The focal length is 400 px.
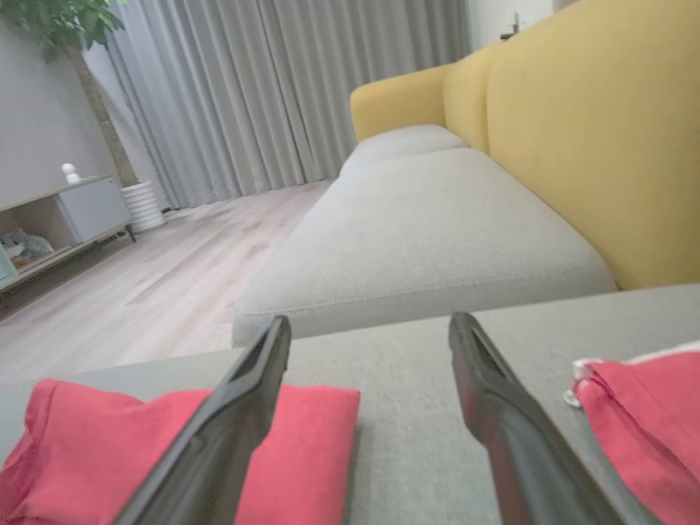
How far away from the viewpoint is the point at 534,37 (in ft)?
3.032

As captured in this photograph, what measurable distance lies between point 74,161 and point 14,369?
81.06 inches

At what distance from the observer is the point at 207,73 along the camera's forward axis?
11.326 feet

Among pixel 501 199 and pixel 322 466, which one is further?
pixel 501 199

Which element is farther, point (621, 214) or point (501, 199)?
point (501, 199)

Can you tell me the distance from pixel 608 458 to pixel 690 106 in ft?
1.367

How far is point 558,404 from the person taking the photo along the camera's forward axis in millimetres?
231

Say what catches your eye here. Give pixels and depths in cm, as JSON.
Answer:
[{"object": "red garment", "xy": [116, 454], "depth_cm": 20.7}]

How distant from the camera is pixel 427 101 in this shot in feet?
8.257

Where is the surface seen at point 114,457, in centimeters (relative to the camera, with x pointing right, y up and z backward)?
(-12.7, -10.5, -20.6)

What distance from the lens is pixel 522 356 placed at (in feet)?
0.941

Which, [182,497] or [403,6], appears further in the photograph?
[403,6]

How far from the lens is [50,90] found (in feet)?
9.332

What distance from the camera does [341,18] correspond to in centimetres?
319.9

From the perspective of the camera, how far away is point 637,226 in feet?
1.657

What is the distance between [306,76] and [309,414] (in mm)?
3551

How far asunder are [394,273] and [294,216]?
2.050 metres

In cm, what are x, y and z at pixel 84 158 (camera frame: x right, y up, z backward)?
(-197.0, 76.6, -302.8)
